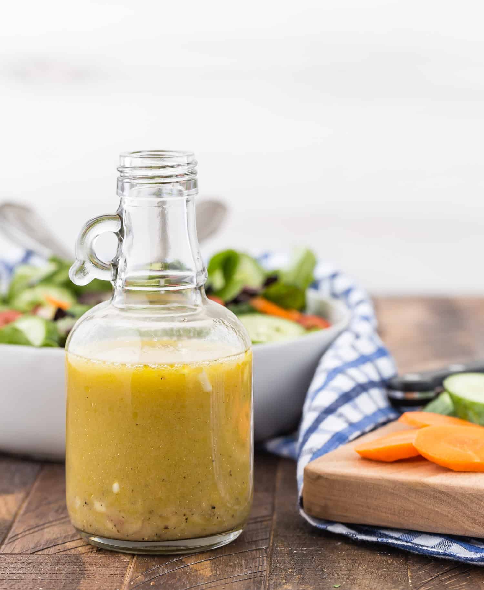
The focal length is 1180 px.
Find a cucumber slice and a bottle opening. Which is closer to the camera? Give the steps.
Cucumber slice: at (269, 328), depth ≈ 58.2 cm
Bottle opening: at (157, 165), depth ≈ 42.3 cm
Comparison: 42.3 < 58.2
Answer: bottle opening
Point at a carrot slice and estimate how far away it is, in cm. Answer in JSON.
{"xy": [432, 420], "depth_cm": 50.3}
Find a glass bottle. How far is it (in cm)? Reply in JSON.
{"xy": [157, 378], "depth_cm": 42.0}
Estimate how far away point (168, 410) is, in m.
0.422
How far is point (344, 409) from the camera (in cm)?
52.2
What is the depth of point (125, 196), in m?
0.430
